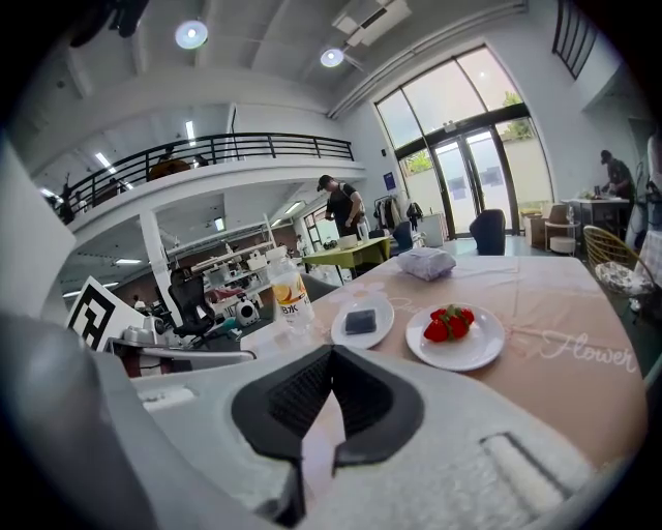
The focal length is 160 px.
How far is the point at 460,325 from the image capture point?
0.180 meters

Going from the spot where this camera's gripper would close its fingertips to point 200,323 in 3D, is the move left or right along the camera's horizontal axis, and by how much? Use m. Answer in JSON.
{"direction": "left", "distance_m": 1.593}

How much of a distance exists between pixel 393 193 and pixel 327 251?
3061 millimetres

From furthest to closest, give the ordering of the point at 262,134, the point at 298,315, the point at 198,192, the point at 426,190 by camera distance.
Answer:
the point at 426,190, the point at 262,134, the point at 198,192, the point at 298,315

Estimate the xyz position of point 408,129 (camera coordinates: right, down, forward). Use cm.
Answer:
(193.0, -345.8, 300.0)

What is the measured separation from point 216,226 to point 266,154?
92.50 inches

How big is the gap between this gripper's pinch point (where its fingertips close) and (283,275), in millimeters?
213

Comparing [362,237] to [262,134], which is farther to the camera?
[262,134]

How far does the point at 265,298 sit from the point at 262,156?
3.083m

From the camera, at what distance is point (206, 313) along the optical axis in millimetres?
1622

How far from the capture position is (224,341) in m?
1.776

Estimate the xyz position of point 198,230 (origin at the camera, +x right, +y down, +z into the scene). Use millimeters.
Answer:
(-3569, -947, 3368)

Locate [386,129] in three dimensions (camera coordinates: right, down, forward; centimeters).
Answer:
(148.7, -373.0, 336.6)

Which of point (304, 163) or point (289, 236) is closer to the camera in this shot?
point (304, 163)

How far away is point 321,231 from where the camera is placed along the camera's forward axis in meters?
5.397

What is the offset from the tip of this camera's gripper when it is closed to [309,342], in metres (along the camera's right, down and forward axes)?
(-0.038, 0.101, 0.189)

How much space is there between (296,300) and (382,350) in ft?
0.601

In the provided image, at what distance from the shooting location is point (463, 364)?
0.137 m

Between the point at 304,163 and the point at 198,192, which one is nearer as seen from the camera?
the point at 198,192

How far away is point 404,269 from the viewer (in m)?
0.488

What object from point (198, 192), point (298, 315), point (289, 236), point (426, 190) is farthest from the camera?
point (289, 236)

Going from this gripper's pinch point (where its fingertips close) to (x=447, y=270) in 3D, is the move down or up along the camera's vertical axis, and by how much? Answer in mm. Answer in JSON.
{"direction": "up", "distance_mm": 40}

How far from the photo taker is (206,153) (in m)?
2.159

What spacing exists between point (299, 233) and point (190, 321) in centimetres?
455.7

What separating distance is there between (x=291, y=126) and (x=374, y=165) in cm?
249.1

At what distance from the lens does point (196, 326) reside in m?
1.457

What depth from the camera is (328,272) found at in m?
3.651
